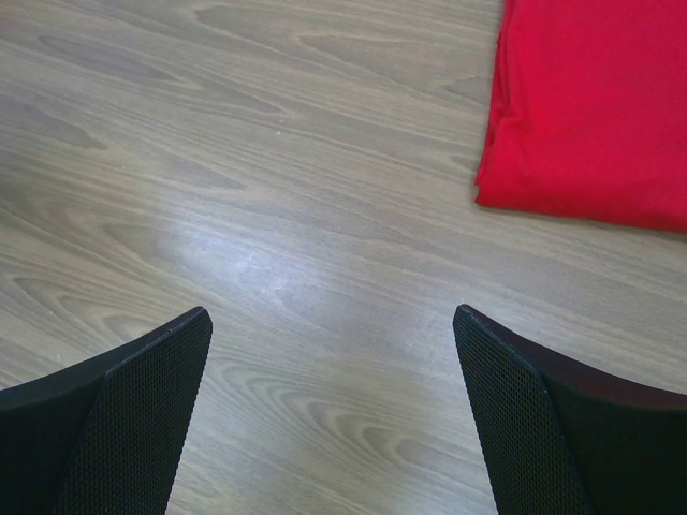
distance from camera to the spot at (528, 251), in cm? The spot at (528, 251) sits about 30.0 centimeters away.
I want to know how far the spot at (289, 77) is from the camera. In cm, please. 35.8 centimeters or so.
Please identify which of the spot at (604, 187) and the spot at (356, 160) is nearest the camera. Going with the spot at (604, 187).
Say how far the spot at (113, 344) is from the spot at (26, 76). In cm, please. It's about 27.6 centimeters.
